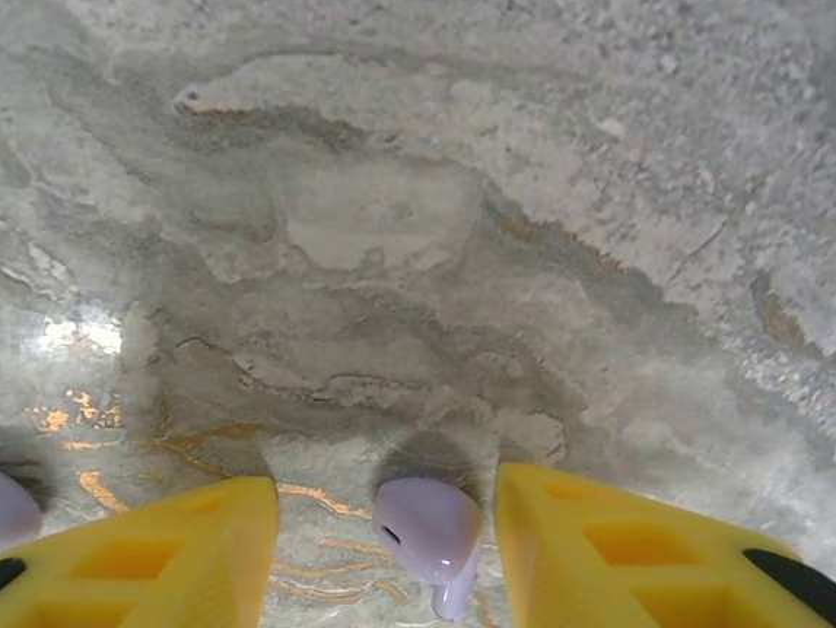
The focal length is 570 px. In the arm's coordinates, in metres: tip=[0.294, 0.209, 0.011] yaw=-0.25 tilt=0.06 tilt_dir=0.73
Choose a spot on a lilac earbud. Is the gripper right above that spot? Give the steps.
Lilac earbud: at (425, 519)
Going straight down, the gripper lands at: (380, 494)
Offset right in the image ≈ 0.007 m
Offset up in the image ≈ 0.001 m
Image right, in the arm's axes = (cos(yaw), sin(yaw)) = (cos(-0.25), sin(-0.25)) = (0.969, -0.247)
Image up, in the arm's axes = (-sin(yaw), cos(yaw)) = (0.247, 0.969)
Move = offset right * image right + offset up * image up = 0.007 * (0.969, -0.247) + 0.001 * (0.247, 0.969) = (0.007, -0.001) m
New position = tip + move = (0.294, 0.209) + (0.007, -0.001) = (0.301, 0.208) m
Distance to move = sqrt(0.007^2 + (-0.001)^2) = 0.007 m
Lined up (within 0.02 m)? 0.007 < 0.02, so yes
